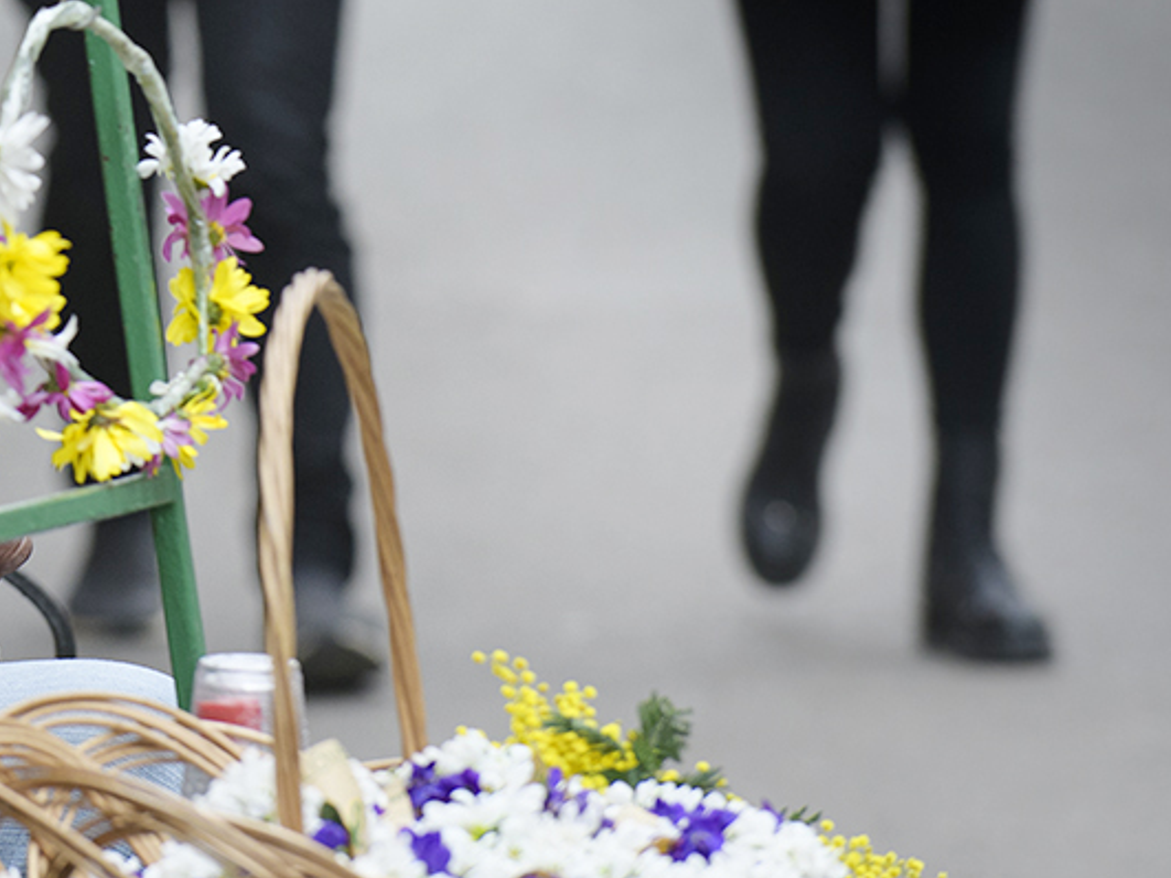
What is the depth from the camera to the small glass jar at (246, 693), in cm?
478.5
